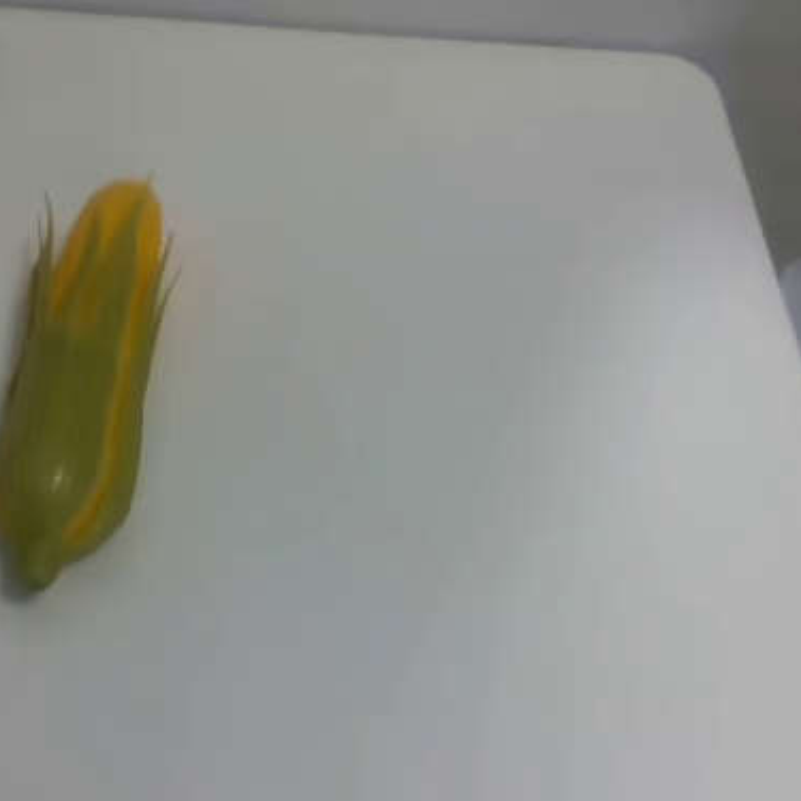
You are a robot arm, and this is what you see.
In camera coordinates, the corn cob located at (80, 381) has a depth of 46.0 cm.
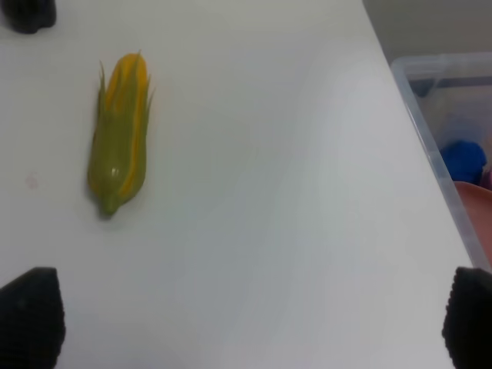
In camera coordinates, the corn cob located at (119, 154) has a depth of 41.4 cm.
